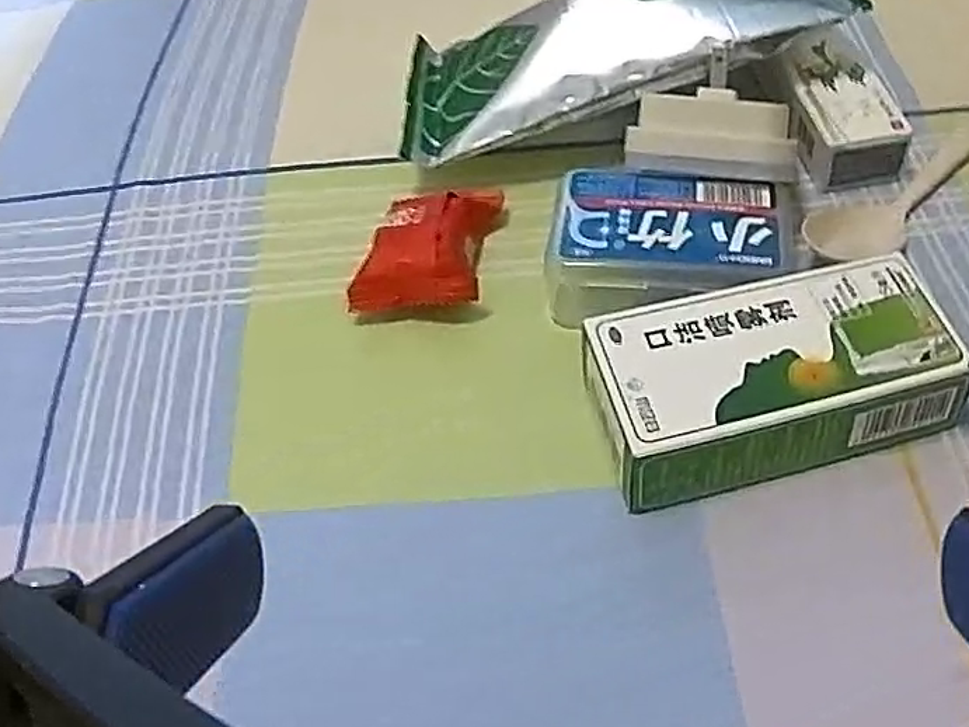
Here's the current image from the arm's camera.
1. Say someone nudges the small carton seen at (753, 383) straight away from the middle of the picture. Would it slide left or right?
right
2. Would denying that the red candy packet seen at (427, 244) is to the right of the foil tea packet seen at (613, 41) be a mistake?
no
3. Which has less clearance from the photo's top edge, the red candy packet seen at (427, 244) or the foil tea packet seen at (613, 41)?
the foil tea packet
